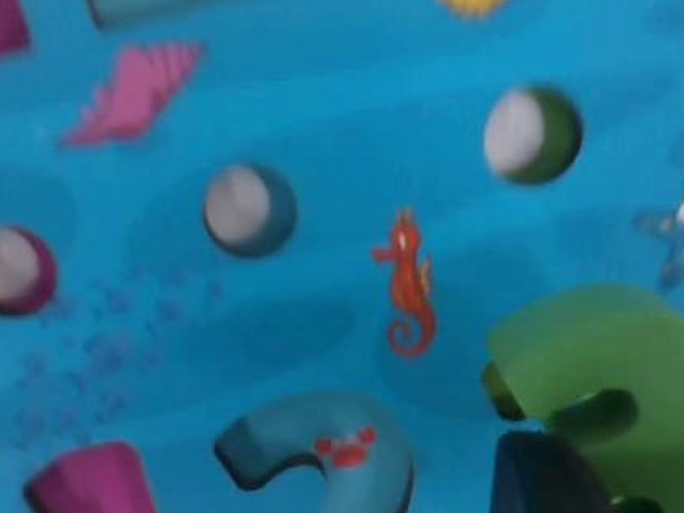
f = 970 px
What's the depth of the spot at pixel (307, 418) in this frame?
About 140 millimeters.
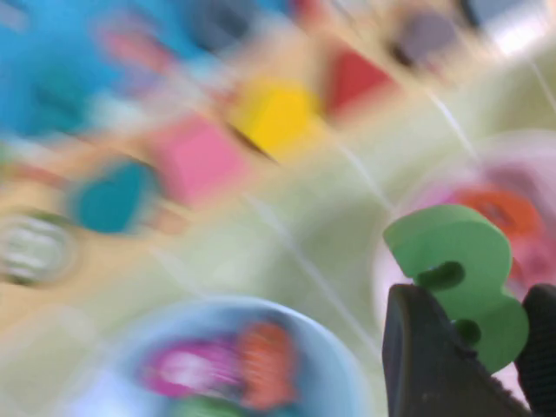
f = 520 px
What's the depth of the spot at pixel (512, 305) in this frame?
About 117 millimeters.
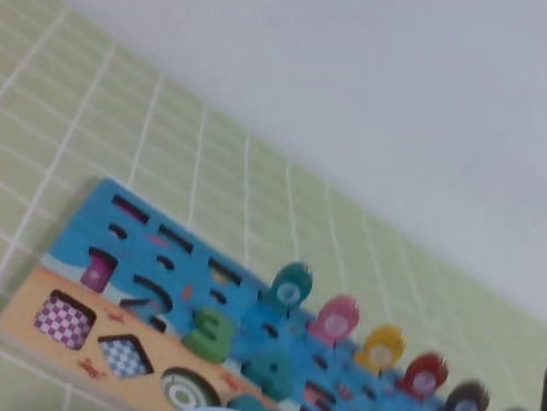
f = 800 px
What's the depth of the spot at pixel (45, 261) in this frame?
About 389 millimeters.
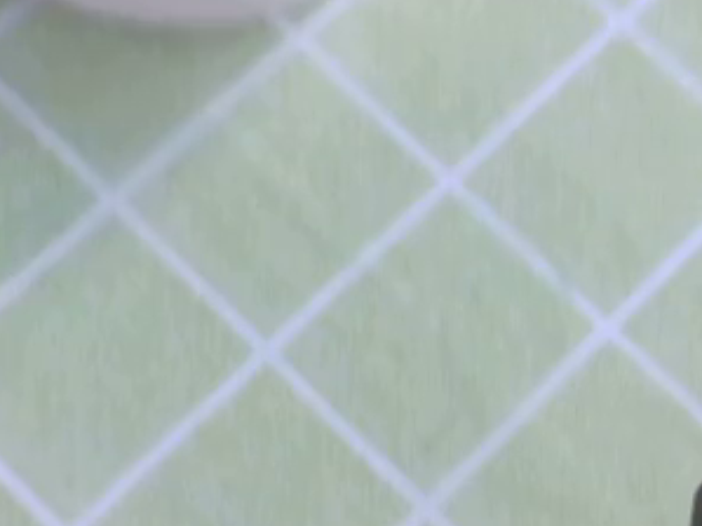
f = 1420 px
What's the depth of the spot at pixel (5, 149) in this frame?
About 284 millimeters.
